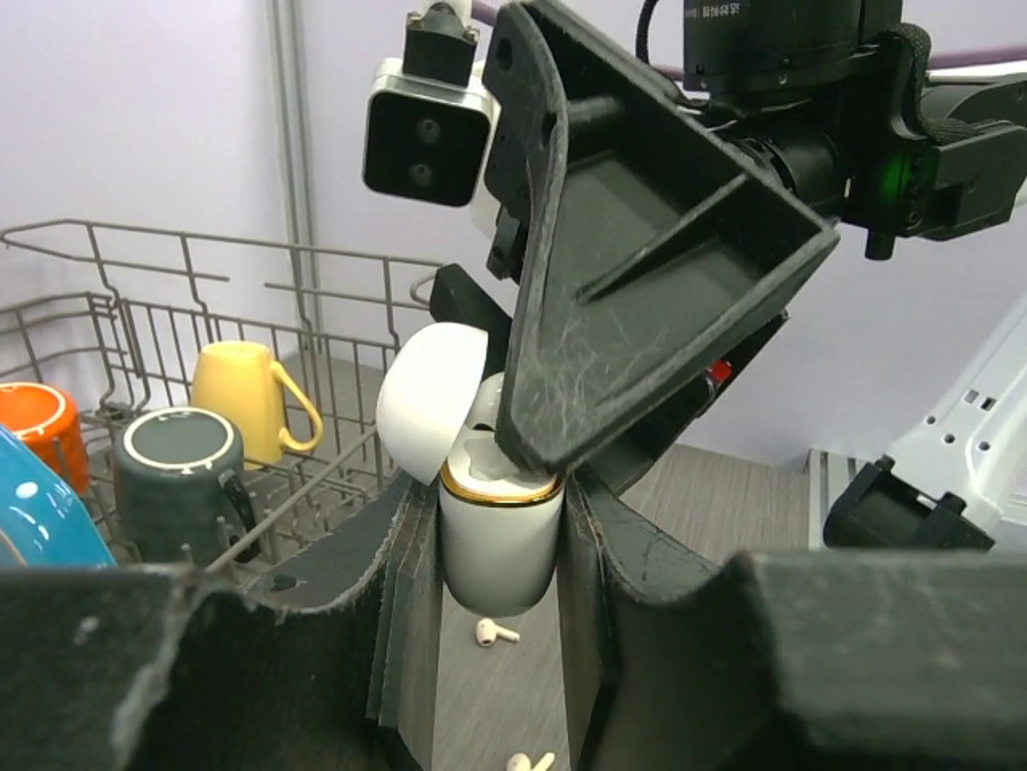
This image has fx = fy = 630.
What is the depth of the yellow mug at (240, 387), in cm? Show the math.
Actual span ≈ 12.2 cm
Opposite edges: (204, 347), (298, 452)
Span in pixels = √((298 − 204)² + (452 − 347)²) = 141 px
Depth = focal length × actual span / span in pixels = 630 × 12.2 / 141 = 54.5 cm
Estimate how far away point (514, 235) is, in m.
0.213
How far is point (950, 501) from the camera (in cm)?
37.6
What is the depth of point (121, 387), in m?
0.696
